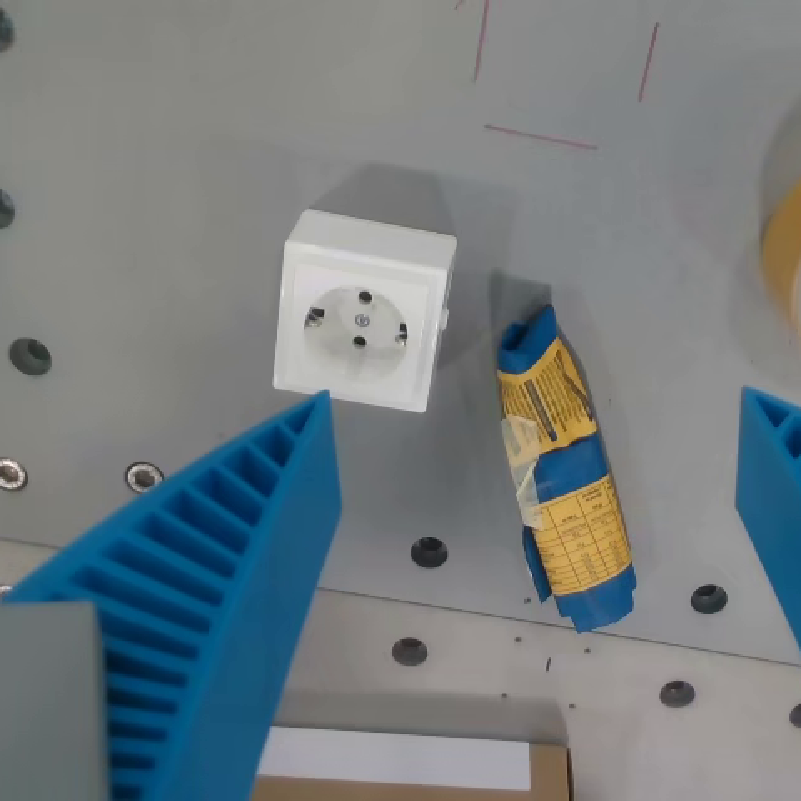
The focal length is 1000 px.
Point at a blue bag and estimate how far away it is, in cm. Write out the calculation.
Pixel: (566, 493)
Edges: (525, 319), (595, 628)
Size in pixels = sqrt((595 - 525)**2 + (628 - 319)**2) = 317 px
Physical size ~ 15.0 cm
Distance from the camera = focal length * physical size / size in pixels = 1000 * 15.0 / 317 = 47.3 cm
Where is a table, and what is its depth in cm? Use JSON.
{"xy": [164, 149], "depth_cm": 40.1}
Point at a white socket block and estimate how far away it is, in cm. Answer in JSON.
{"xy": [364, 307], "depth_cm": 39.8}
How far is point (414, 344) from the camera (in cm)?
38.7
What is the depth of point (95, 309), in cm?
43.1
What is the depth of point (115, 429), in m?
0.457
